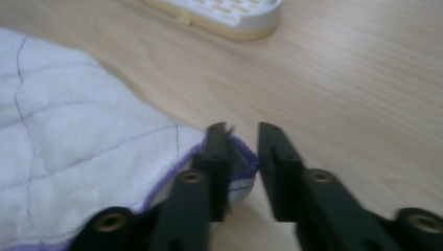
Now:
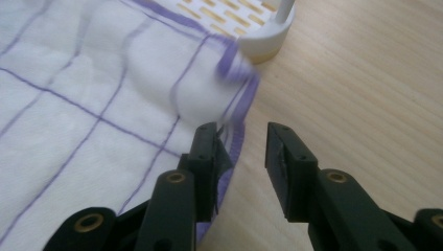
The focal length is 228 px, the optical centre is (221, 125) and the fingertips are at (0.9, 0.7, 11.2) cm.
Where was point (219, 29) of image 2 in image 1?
[227, 17]
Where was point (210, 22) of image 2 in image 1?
[220, 13]
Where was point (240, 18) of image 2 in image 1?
[243, 8]
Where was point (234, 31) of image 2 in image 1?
[238, 17]
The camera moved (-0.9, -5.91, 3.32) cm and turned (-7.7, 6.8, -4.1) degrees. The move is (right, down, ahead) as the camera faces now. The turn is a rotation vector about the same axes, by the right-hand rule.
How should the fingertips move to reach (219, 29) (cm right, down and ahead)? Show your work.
Same point in image 1: (227, 17)
Lens distortion: small
Corrected for the turn = (227, 17) rotated by (7.7, -6.8, 4.1) degrees = (209, -24)
Parallax in y = -24 − 29 = -53 px
Pixels from centre = -24 − 125 = -149 px
Depth = (focal length × move down − pixels from centre × move ahead) / parallax = (228 × (-5.91) − (-149) × 3.32) / (-53) = (-1347.48 − (-494.68)) / (-53) = -852.8 / (-53) = 16.1 cm
Right of the camera = (x − centre x) × depth / focal length = (219 − 221) × 16.1 / 228 = -0.1 cm
Down from the camera = (y − centre y) × depth / focal length = (29 − 125) × 16.1 / 228 = -6.8 cm
From the fingertips = (right, down, depth) − fingertips = (-0.1, -6.8, 16.1) − (0.9, 0.7, 11.2) = (-1.0, -7.5, 4.9) cm
Would closing now pinch that exact spot? no
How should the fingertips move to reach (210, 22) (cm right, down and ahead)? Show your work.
Same point in image 1: (220, 13)
Lens distortion: small
Corrected for the turn = (220, 13) rotated by (7.7, -6.8, 4.1) degrees = (202, -30)
Parallax in y = -30 − 22 = -52 px
Pixels from centre = -30 − 125 = -155 px
Depth = (focal length × move down − pixels from centre × move ahead) / parallax = (228 × (-5.91) − (-155) × 3.32) / (-52) = (-1347.48 − (-514.6)) / (-52) = -832.88 / (-52) = 16.0 cm
Right of the camera = (x − centre x) × depth / focal length = (210 − 221) × 16.0 / 228 = -0.8 cm
Down from the camera = (y − centre y) × depth / focal length = (22 − 125) × 16.0 / 228 = -7.2 cm
From the fingertips = (right, down, depth) − fingertips = (-0.8, -7.2, 16.0) − (0.9, 0.7, 11.2) = (-1.7, -7.9, 4.8) cm
Would closing now pinch that exact spot? no
